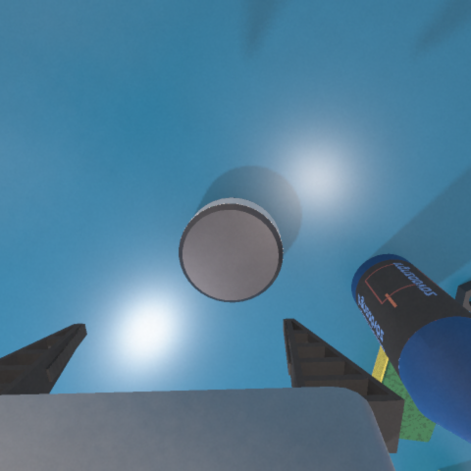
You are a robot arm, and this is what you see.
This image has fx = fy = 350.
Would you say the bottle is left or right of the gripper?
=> Right, that's it.
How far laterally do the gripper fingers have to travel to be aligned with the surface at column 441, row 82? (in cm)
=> Best guess: 18.2 cm right.
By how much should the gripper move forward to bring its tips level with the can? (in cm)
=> About 11.6 cm, forward only.
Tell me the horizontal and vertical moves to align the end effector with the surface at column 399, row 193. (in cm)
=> About 15.9 cm right and 2.9 cm up.
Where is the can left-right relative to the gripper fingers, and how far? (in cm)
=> About 1.4 cm right, I think.
